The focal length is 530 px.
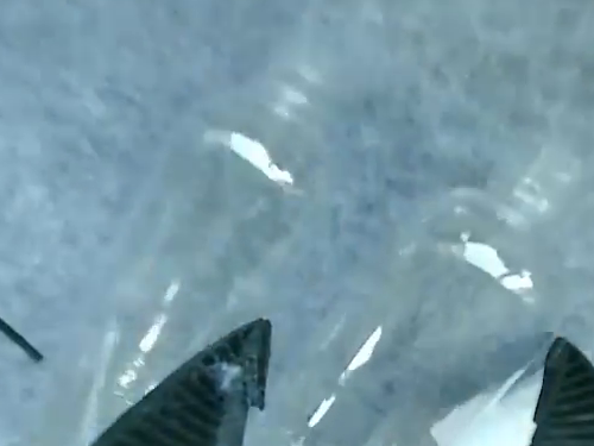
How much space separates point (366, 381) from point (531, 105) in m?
0.082

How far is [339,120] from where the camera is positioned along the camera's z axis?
0.140 metres

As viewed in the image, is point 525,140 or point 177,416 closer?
point 177,416

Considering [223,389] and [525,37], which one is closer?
[223,389]

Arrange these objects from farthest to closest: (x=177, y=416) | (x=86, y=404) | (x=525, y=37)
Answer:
(x=86, y=404) > (x=525, y=37) > (x=177, y=416)

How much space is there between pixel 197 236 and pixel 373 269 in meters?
0.049

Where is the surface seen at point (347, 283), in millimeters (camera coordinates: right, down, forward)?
(13, 16, 141)

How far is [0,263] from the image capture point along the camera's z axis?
160 millimetres

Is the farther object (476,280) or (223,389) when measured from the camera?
(476,280)

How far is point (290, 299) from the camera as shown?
14.4 cm

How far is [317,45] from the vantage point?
14.1 cm

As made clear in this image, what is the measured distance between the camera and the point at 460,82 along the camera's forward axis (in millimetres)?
135

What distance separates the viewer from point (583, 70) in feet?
0.424

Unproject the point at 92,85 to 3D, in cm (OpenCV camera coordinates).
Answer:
(-5.7, -3.8, 15.3)

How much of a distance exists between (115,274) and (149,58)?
0.198 feet

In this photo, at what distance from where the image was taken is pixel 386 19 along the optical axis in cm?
13.8

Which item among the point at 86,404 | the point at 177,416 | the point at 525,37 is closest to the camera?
the point at 177,416

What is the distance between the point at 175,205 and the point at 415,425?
8.8cm

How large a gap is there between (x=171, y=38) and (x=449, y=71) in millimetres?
75

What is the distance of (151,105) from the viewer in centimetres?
15.0

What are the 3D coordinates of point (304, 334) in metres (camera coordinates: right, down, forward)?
(0.002, 0.030, 0.144)

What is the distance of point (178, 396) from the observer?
94 mm

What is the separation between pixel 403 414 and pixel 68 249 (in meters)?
0.104
